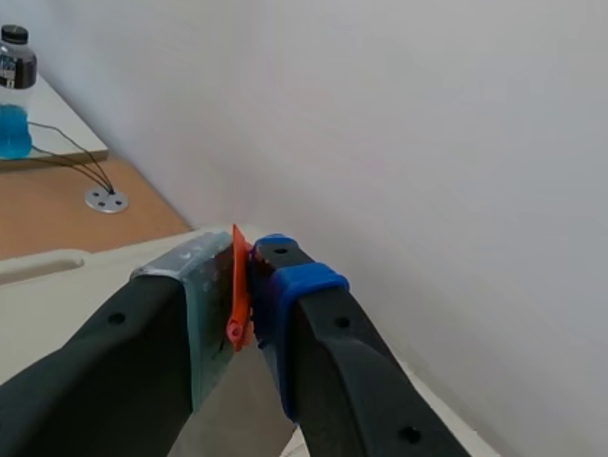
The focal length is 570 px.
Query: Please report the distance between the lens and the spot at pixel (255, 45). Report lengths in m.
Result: 0.805 m
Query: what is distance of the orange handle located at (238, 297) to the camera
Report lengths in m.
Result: 0.124 m
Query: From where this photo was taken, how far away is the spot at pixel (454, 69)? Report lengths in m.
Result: 0.611 m
